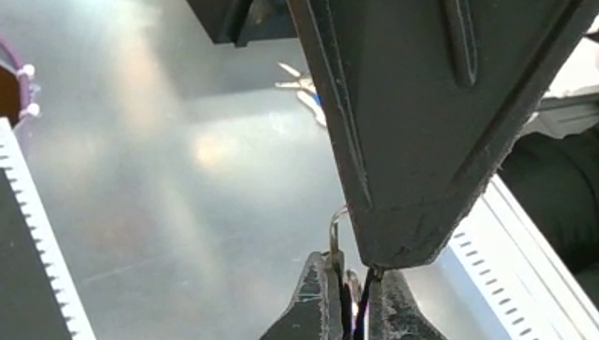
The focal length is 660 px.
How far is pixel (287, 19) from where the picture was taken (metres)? 0.707 metres
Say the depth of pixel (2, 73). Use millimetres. 564 millimetres
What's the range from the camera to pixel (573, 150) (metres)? 0.897 metres
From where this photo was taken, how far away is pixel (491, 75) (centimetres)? 10.2 centimetres
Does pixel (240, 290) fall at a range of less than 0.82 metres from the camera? yes
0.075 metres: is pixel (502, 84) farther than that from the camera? yes
